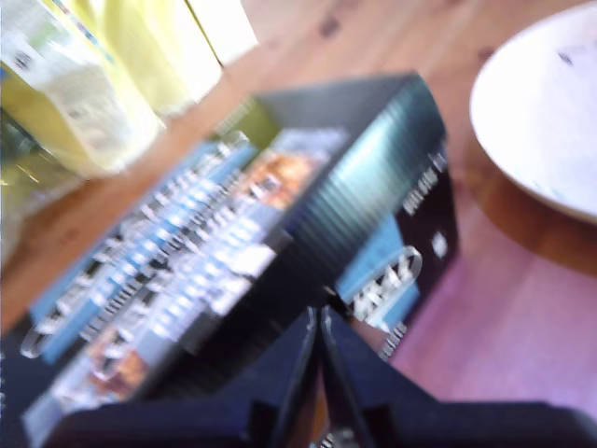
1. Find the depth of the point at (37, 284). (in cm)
Around 38.6 centimeters.
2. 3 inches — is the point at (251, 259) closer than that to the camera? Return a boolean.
False
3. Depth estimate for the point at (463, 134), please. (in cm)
Around 31.6 centimeters.
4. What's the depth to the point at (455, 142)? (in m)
Around 0.314 meters.
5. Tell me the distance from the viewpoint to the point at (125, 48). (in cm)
Around 42.4 centimeters.
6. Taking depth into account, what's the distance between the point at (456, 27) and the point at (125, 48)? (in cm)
Around 32.3 centimeters.
